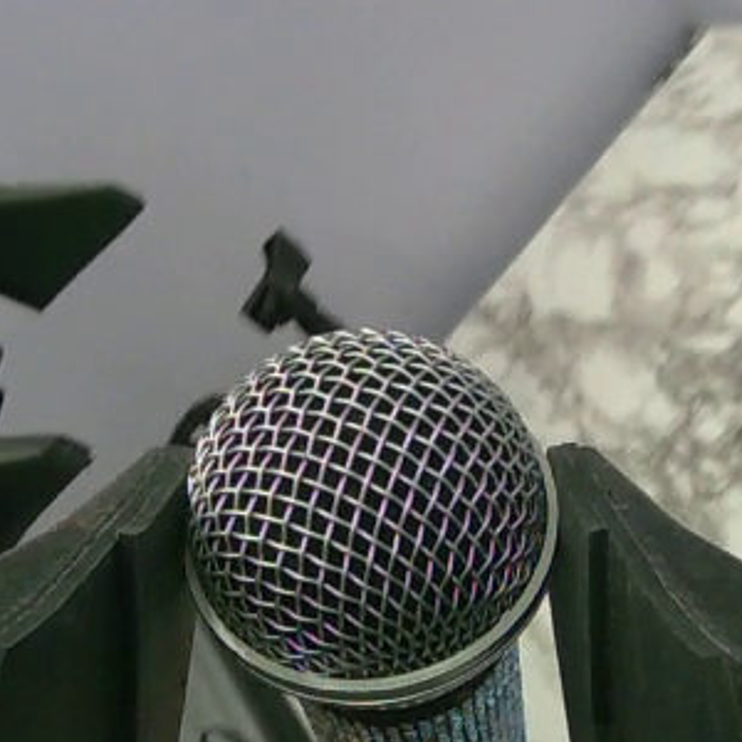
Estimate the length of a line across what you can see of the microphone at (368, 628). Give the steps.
True size ≈ 4.0 cm
Edge pixels: (211, 628), (523, 628)
Size in pixels = 523 - 211 = 312 px
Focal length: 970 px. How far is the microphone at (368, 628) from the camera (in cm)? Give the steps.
Depth = focal length * true size / size in pixels = 970 * 4.0 / 312 = 12.4 cm
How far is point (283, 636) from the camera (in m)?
0.122
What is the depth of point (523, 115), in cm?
91.8
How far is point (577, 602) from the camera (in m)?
0.122
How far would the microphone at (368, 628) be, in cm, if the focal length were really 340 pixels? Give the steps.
Depth = focal length * true size / size in pixels = 340 * 4.0 / 312 = 4.4 cm
